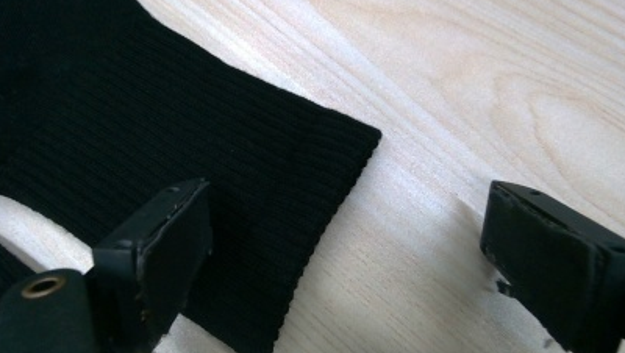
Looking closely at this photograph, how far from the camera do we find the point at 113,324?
0.204 ft

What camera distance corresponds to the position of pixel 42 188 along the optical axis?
0.10m

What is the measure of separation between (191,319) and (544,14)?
0.16 m

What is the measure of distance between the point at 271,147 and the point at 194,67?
3.9cm

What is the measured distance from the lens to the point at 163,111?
10.3 cm

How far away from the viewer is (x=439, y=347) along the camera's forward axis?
96 mm

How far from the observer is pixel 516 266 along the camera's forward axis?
7.6 cm

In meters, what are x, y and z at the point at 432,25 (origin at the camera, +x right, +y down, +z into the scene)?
(0.046, -0.058, 0.129)

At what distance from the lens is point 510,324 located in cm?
9.8

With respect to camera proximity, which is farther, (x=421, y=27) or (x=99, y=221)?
(x=421, y=27)

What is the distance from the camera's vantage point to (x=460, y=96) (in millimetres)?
119

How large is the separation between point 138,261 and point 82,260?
46 mm

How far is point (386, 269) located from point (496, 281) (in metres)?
0.03

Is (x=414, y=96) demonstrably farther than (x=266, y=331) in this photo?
Yes

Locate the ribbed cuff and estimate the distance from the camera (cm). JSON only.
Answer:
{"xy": [142, 106], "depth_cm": 10.3}

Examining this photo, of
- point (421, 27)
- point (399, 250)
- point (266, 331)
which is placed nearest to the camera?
point (266, 331)

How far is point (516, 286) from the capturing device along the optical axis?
77 millimetres

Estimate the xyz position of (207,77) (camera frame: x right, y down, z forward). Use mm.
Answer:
(-33, -31, 107)
